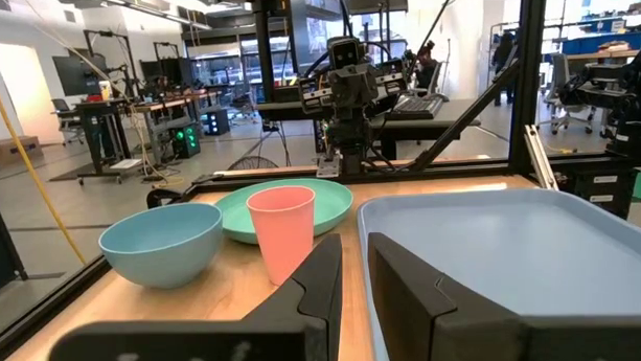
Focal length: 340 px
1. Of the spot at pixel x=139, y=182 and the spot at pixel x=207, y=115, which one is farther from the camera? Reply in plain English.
Of the spot at pixel x=207, y=115 and the spot at pixel x=139, y=182, the more remote from the camera is the spot at pixel x=207, y=115.
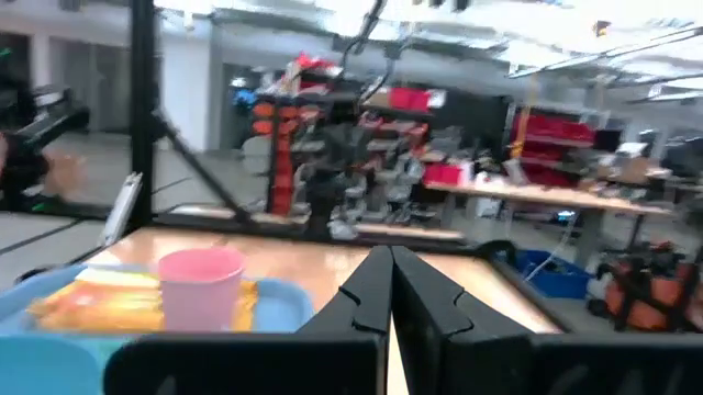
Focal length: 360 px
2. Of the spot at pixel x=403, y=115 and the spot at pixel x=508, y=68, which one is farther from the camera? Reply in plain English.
Of the spot at pixel x=508, y=68 and the spot at pixel x=403, y=115, the more remote from the camera is the spot at pixel x=508, y=68.
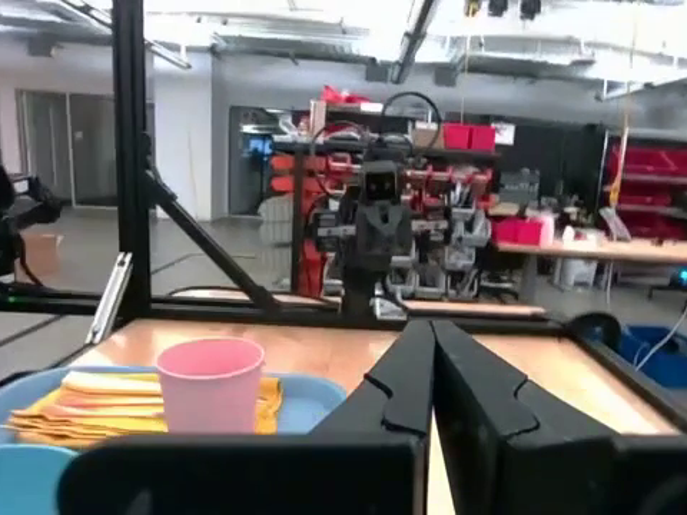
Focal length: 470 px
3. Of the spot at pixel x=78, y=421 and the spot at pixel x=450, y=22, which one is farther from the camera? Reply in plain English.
Of the spot at pixel x=450, y=22 and the spot at pixel x=78, y=421, the more remote from the camera is the spot at pixel x=450, y=22.
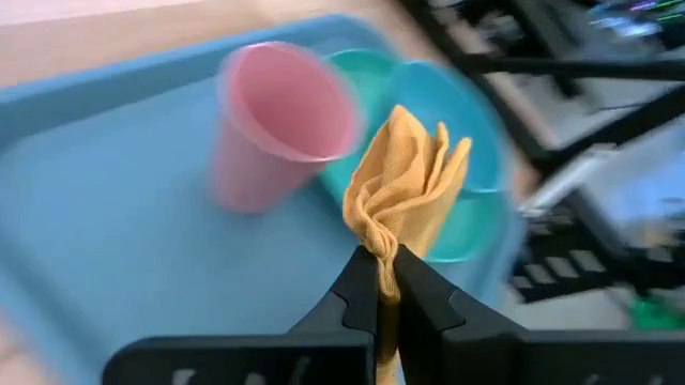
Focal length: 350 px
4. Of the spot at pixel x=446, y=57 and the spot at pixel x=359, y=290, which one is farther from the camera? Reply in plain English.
Of the spot at pixel x=359, y=290 and the spot at pixel x=446, y=57, the more remote from the camera is the spot at pixel x=446, y=57.
